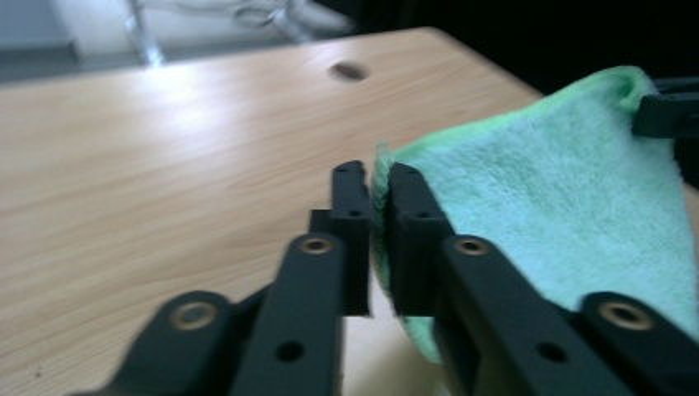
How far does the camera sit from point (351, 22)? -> roughly 1081mm
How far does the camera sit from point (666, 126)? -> roughly 197mm
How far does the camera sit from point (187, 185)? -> roughly 293mm
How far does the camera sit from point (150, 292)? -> roughly 228mm
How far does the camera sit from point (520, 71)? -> roughly 796mm
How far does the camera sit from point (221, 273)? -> roughly 246mm
